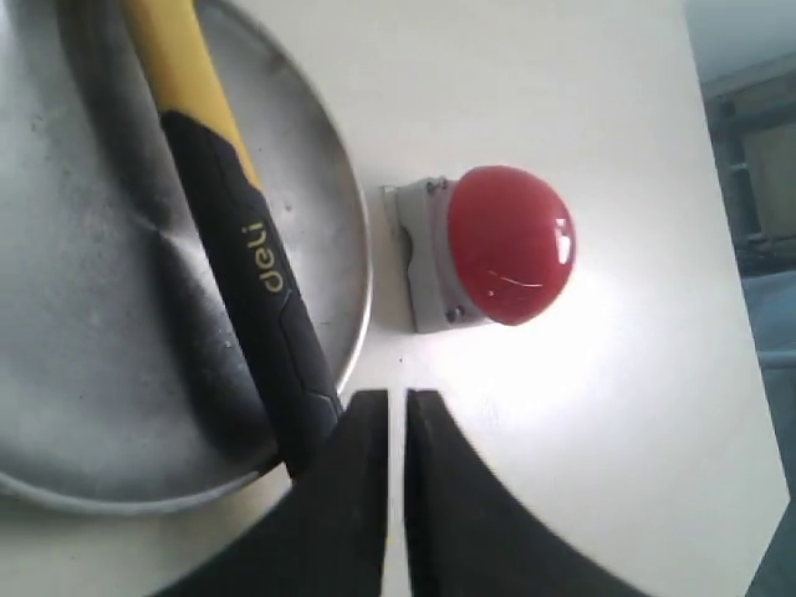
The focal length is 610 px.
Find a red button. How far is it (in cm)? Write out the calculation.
Position in the image: (510, 224)
Endpoints: (511, 168), (511, 325)
Apparent size = 325 - 168 = 157 px
True size: about 8.4 cm
Distance from the camera = focal length * true size / apparent size = 610 * 8.4 / 157 = 32.6 cm
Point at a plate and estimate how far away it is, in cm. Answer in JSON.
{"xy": [133, 416], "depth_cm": 21.9}
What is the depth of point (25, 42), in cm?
20.4
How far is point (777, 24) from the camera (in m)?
1.00
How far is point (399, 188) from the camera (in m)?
0.34
